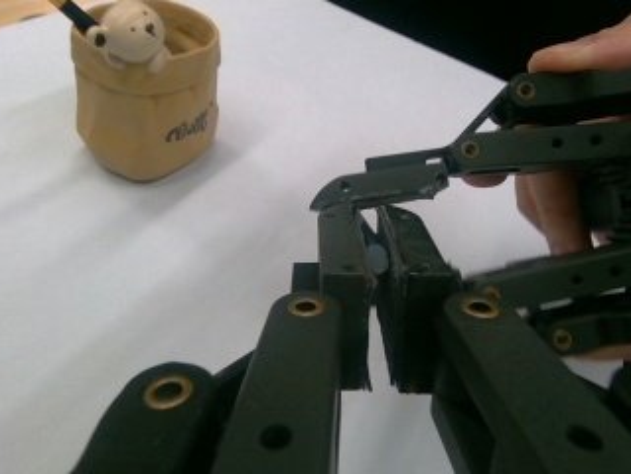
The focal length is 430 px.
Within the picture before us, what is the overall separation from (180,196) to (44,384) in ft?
0.406

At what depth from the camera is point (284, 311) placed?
0.071m

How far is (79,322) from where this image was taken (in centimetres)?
20.1

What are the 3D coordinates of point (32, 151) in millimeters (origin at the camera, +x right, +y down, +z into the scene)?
(-172, -52, 263)

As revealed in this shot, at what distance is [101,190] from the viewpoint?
25.4cm

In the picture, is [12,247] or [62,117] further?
[62,117]

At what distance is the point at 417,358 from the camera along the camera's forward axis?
0.084 meters

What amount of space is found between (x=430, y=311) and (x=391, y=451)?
0.456ft

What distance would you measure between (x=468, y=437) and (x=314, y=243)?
196 mm

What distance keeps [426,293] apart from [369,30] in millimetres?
456

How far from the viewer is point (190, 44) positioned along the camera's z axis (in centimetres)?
26.7

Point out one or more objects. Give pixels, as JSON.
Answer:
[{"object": "small grey-blue disc", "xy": [377, 259]}]

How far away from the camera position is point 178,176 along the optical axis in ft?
0.899

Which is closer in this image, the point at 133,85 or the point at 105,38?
the point at 105,38

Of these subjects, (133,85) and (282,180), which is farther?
(282,180)

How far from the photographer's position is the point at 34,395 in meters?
0.178

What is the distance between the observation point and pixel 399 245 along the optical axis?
91 mm

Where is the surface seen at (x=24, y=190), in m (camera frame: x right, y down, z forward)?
(-0.164, -0.026, 0.243)
